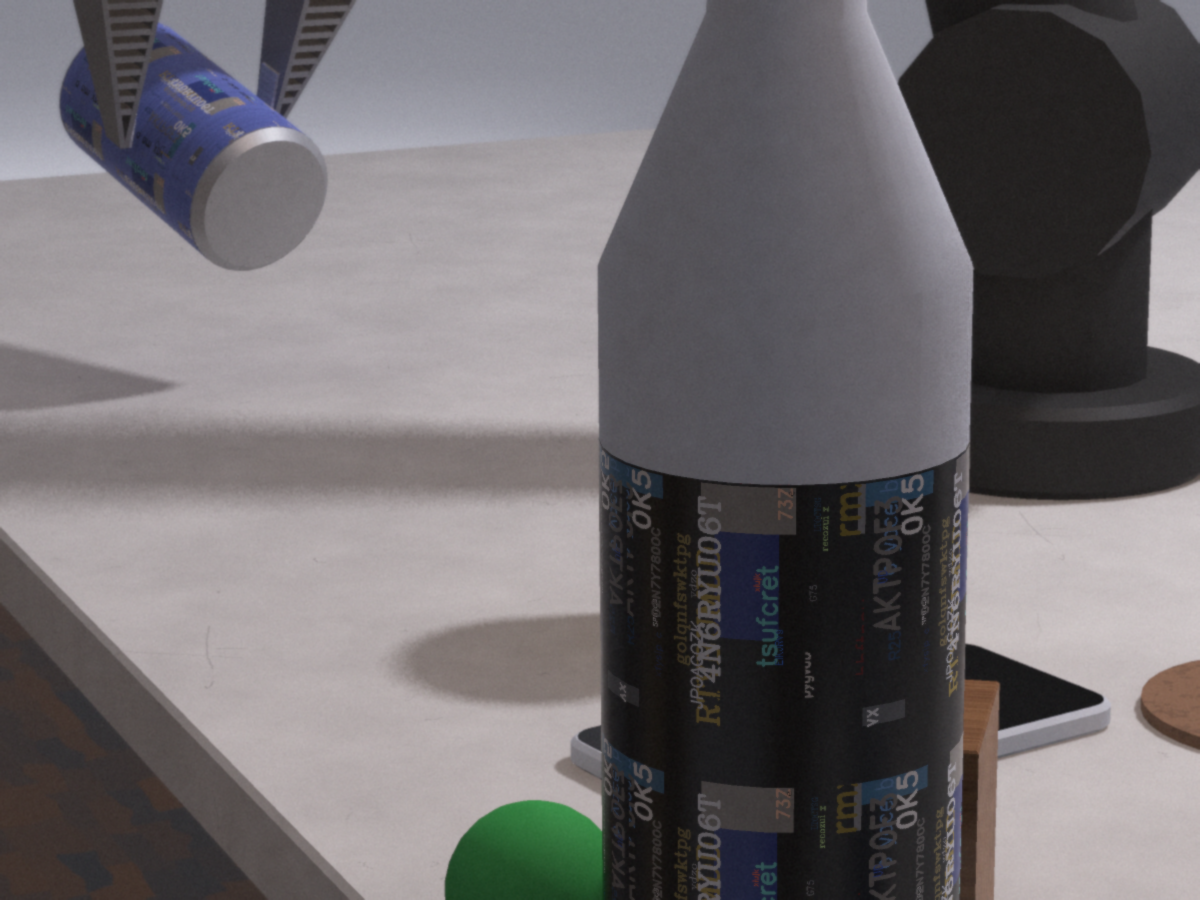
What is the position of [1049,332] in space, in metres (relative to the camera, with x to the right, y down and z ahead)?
(0.167, -0.044, 1.145)

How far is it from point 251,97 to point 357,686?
42.0 centimetres

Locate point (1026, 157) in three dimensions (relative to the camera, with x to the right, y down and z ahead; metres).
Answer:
(0.154, -0.106, 1.115)

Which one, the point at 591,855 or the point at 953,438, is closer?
the point at 953,438

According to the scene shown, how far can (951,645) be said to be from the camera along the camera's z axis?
62.6cm

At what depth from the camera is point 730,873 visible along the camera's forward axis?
0.620 m

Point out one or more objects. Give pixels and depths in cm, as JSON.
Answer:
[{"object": "can", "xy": [205, 156], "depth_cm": 125.9}]

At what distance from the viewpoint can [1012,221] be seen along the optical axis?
1123mm

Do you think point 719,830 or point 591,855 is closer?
point 719,830

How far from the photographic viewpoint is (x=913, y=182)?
0.603m

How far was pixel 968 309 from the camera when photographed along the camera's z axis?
615 millimetres

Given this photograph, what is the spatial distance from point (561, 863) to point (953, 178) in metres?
0.479

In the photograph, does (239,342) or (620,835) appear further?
(239,342)

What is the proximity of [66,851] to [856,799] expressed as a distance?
2690 mm

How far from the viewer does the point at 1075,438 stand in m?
1.128

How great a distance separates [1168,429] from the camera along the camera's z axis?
113.9 cm

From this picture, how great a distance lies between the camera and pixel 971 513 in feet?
3.680

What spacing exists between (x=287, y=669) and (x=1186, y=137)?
0.413m
